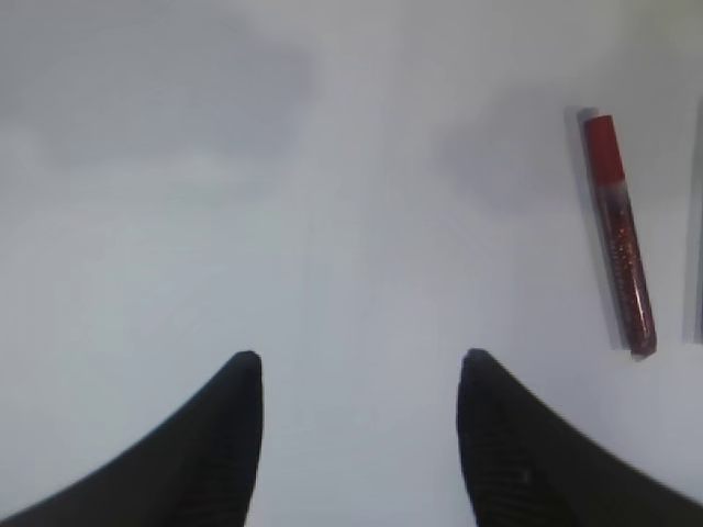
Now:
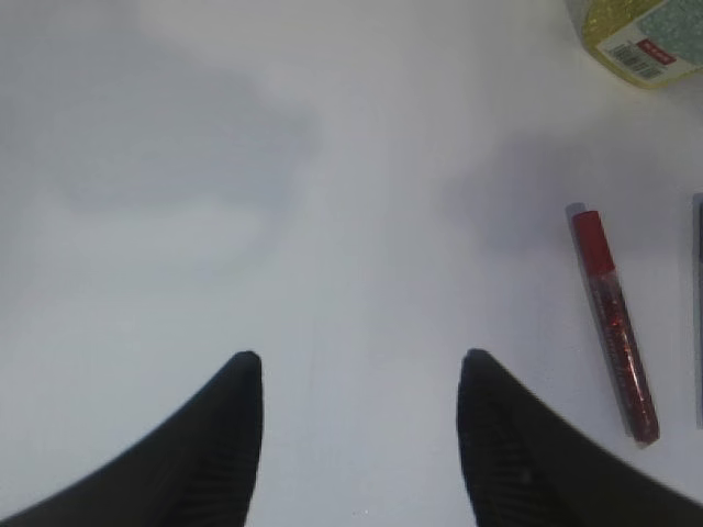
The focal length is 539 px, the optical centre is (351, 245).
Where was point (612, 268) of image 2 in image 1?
[622, 177]
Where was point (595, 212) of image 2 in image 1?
[609, 117]
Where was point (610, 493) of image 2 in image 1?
on the gripper
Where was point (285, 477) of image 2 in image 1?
[280, 386]
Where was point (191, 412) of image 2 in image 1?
on the gripper
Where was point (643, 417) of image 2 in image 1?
[641, 331]
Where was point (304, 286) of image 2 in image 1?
[298, 194]
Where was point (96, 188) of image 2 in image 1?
[70, 83]
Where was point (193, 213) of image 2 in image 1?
[178, 113]
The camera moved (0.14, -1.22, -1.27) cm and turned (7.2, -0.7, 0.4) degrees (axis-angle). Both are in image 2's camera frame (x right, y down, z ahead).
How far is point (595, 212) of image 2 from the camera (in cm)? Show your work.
In image 1: (609, 117)
Lens distortion: small
With the camera's turn undone = (609, 117) rotated by (-7.2, 0.7, -0.4) degrees = (611, 185)
Shift in y = 185 - 212 = -27 px
Pixels from centre = 185 - 245 = -60 px
Depth = (focal length * move down - pixels from centre * move ahead) / shift = (539 * (-1.22) - (-60) * (-1.27)) / (-27) = (-657.58 - 76.2) / (-27) = -733.78 / (-27) = 27.2 cm
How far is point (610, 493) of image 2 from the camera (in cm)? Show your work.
In image 1: it moves with the camera, so can't triangulate
Depth by eye ≈ 6.8 cm
